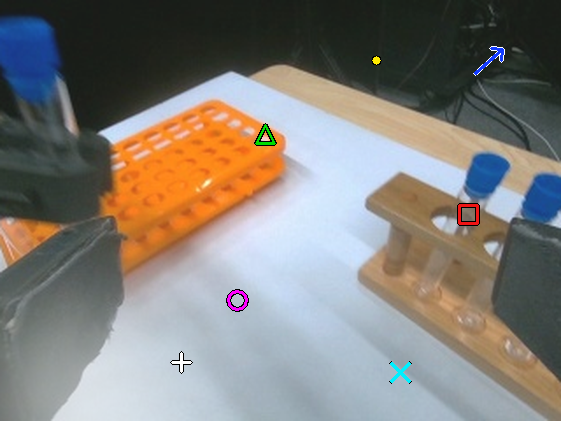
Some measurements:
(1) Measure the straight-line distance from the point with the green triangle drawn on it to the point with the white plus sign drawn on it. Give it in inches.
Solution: 8.3
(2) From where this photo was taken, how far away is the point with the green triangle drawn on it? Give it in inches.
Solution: 14.1
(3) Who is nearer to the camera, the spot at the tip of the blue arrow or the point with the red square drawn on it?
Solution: point with the red square drawn on it
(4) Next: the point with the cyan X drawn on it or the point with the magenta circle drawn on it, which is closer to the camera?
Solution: point with the cyan X drawn on it
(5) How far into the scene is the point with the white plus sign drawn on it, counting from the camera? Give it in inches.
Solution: 10.0
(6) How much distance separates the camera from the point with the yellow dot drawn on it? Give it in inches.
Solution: 56.9
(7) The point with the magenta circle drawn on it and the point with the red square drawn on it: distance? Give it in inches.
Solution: 6.6
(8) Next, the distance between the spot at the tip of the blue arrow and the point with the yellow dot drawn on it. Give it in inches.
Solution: 29.9
